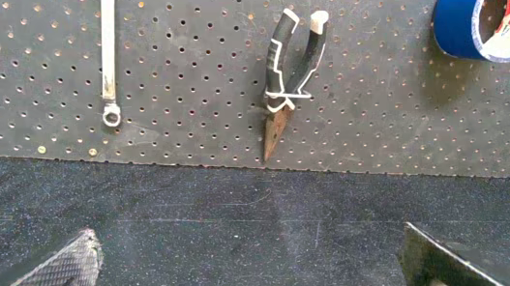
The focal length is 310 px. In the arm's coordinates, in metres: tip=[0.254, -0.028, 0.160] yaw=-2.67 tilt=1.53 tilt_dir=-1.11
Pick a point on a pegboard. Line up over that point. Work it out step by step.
Pegboard: pixel (414, 111)
Where the gripper would land: below the image
Offset right in the image ≈ 0.198 m
Offset up in the image ≈ 0.278 m
Image right, in the arm's axes = (cos(yaw), sin(yaw)) = (cos(-2.67), sin(-2.67)) = (-0.891, -0.454)
Image up, in the arm's axes = (-sin(yaw), cos(yaw)) = (0.454, -0.891)
Move = offset right × image right + offset up × image up = 0.198 × (-0.891, -0.454) + 0.278 × (0.454, -0.891) = (-0.050, -0.338) m
Goal = tip + move = (0.254, -0.028) + (-0.050, -0.338) = (0.204, -0.366) m
Distance to move = √((-0.050)² + (-0.338)²) = 0.342 m
Lined up already (within 0.02 m)? 0.342 ≥ 0.02, so no
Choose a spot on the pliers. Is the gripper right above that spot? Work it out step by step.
Pliers: pixel (285, 91)
Where the gripper would land: below the image
Offset right in the image ≈ 0.036 m
Offset up in the image ≈ 0.231 m
Image right, in the arm's axes = (cos(yaw), sin(yaw)) = (cos(-2.67), sin(-2.67)) = (-0.891, -0.454)
Image up, in the arm's axes = (-sin(yaw), cos(yaw)) = (0.454, -0.891)
Move = offset right × image right + offset up × image up = 0.036 × (-0.891, -0.454) + 0.231 × (0.454, -0.891) = (0.073, -0.222) m
Goal = tip + move = (0.254, -0.028) + (0.073, -0.222) = (0.327, -0.250) m
Distance to move = √(0.073² + (-0.222)²) = 0.234 m
Lined up (within 0.02 m)? 0.234 ≥ 0.02, so no
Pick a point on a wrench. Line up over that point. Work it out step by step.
Wrench: pixel (110, 118)
Where the gripper would land: below the image
Offset right in the image ≈ -0.140 m
Offset up in the image ≈ 0.221 m
Image right, in the arm's axes = (cos(yaw), sin(yaw)) = (cos(-2.67), sin(-2.67)) = (-0.891, -0.454)
Image up, in the arm's axes = (-sin(yaw), cos(yaw)) = (0.454, -0.891)
Move = offset right × image right + offset up × image up = -0.140 × (-0.891, -0.454) + 0.221 × (0.454, -0.891) = (0.225, -0.133) m
Goal = tip + move = (0.254, -0.028) + (0.225, -0.133) = (0.479, -0.161) m
Distance to move = √(0.225² + (-0.133)²) = 0.261 m
Lined up already (within 0.02 m)? 0.261 ≥ 0.02, so no
